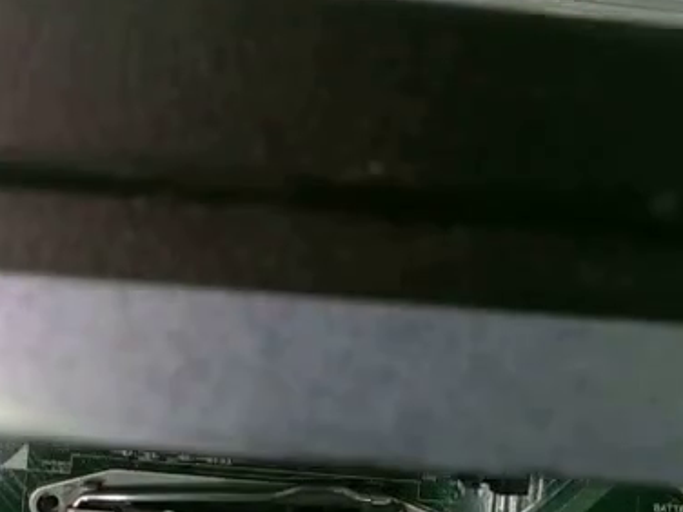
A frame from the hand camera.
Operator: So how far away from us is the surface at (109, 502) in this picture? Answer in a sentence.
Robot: Along the camera's viewing axis, the surface at (109, 502) is 6.6 in out.
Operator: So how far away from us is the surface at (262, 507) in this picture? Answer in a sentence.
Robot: Along the camera's viewing axis, the surface at (262, 507) is 6.8 in out.
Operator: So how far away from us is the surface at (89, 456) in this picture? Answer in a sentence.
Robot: Along the camera's viewing axis, the surface at (89, 456) is 6.7 in out.
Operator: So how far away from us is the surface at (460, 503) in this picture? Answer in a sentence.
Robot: Along the camera's viewing axis, the surface at (460, 503) is 7.1 in out.
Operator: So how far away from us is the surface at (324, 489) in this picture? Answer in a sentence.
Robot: Along the camera's viewing axis, the surface at (324, 489) is 6.9 in out.
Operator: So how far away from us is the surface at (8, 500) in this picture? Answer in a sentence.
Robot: Along the camera's viewing axis, the surface at (8, 500) is 6.6 in out.
